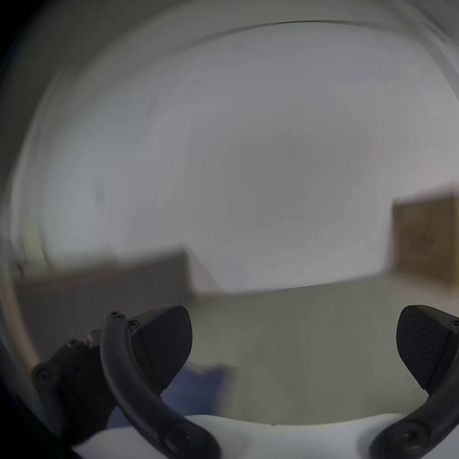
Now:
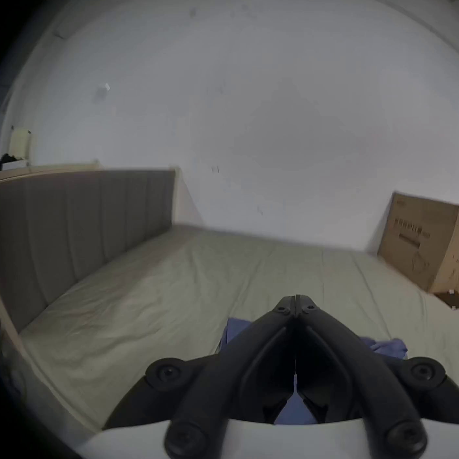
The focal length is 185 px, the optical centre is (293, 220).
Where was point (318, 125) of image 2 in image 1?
[299, 171]
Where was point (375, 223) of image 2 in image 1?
[383, 240]
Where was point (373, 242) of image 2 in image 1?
[389, 258]
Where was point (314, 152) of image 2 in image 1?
[303, 196]
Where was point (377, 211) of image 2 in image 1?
[382, 228]
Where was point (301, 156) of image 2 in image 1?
[293, 204]
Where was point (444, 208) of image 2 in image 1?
[440, 202]
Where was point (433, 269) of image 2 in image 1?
[449, 266]
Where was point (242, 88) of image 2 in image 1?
[222, 159]
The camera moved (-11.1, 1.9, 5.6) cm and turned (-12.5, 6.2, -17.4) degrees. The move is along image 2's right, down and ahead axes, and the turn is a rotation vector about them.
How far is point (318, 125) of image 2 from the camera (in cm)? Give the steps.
Match in image 1: (299, 171)
Lens distortion: too large to triangulate
Estimated depth ≈ 108.7 cm
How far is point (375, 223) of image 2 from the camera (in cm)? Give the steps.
Match in image 1: (383, 240)
Lens distortion: too large to triangulate
Estimated depth ≈ 128.7 cm
